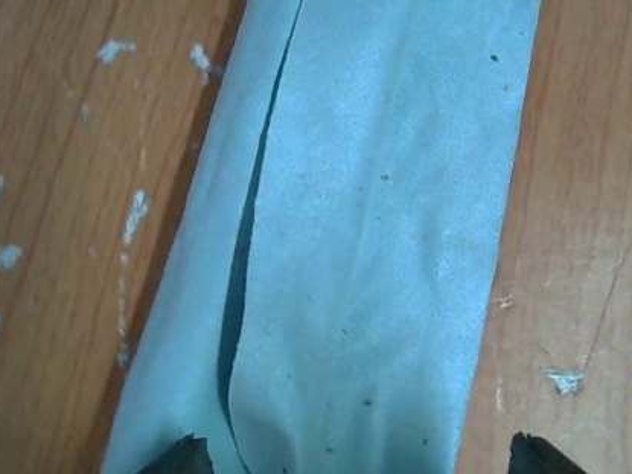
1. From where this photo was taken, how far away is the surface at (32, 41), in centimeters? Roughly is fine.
12 centimetres.
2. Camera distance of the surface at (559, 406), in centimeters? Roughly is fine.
11 centimetres.
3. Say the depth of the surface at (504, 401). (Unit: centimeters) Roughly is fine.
11 centimetres.
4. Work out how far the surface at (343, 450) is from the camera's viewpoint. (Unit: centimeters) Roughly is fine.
11 centimetres.
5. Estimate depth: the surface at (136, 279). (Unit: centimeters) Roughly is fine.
12 centimetres.
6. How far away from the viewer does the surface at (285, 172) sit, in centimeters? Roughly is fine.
11 centimetres.
